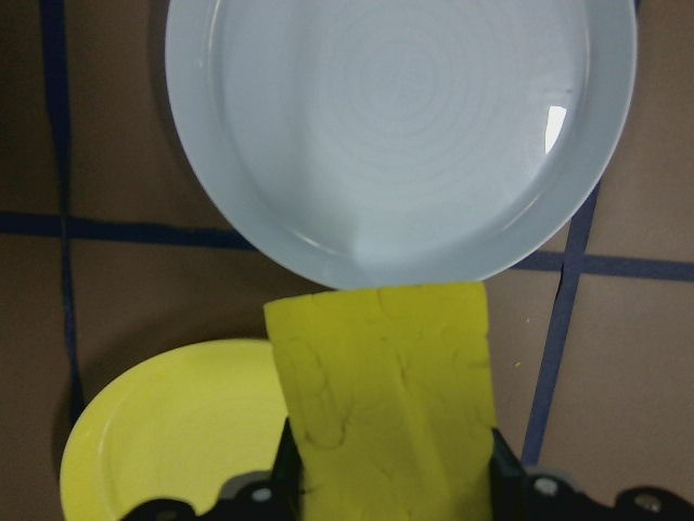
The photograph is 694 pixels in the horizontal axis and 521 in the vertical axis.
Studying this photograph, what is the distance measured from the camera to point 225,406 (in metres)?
0.254

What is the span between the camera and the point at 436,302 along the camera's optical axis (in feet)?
0.435

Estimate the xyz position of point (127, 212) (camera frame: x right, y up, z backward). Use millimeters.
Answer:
(-101, 22, -227)

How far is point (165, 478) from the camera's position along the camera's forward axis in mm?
265

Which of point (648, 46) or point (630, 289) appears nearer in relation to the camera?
point (648, 46)

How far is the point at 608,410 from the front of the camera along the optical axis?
0.266 meters

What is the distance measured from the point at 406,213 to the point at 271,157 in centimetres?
6.5

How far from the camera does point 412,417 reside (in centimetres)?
12.9

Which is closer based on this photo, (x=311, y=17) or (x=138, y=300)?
(x=311, y=17)

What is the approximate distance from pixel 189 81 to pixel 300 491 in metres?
0.159

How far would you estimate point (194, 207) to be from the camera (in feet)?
0.746

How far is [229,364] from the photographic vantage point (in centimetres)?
24.2

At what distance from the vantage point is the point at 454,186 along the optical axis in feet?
0.738

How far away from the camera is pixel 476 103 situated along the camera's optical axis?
0.215 metres

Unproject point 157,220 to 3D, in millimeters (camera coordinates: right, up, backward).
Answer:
(-88, 18, -229)

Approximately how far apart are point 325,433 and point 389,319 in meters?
0.033

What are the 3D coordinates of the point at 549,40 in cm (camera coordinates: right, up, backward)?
(8.2, 9.1, -20.8)

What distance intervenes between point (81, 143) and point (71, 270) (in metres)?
0.059

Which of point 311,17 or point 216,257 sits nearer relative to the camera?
point 311,17

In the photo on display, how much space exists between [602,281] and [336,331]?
0.555ft

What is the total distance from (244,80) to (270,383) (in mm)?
143
